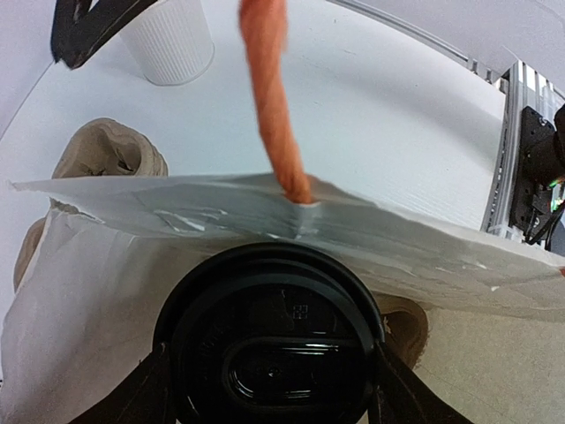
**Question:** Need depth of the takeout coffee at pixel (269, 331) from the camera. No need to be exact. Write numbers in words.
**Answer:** nine centimetres

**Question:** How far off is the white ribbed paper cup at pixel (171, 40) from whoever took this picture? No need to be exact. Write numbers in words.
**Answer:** twenty-nine centimetres

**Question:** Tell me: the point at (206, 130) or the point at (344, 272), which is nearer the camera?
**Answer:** the point at (344, 272)

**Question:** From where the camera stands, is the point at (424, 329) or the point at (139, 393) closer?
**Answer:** the point at (139, 393)

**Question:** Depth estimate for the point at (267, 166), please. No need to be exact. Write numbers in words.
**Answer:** thirty-three centimetres

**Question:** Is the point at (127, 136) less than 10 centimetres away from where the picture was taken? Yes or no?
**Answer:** no

